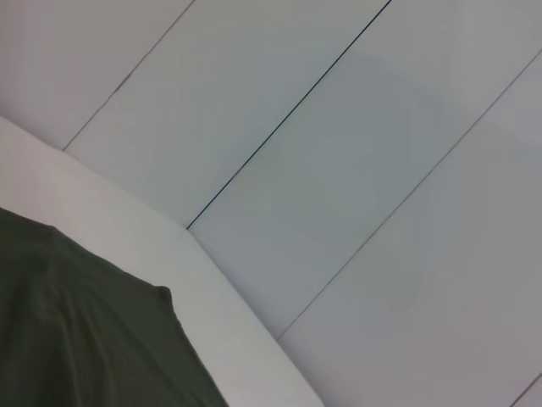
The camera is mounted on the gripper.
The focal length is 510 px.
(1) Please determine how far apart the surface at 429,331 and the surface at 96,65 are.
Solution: Roughly 31.1 inches
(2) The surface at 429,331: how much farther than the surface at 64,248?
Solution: Roughly 13.8 inches
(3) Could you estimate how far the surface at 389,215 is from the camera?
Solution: Roughly 42.7 inches
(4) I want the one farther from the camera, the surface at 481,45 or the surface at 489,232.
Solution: The surface at 481,45
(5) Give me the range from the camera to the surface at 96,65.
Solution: Roughly 38.1 inches
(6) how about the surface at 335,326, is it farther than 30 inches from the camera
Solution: Yes
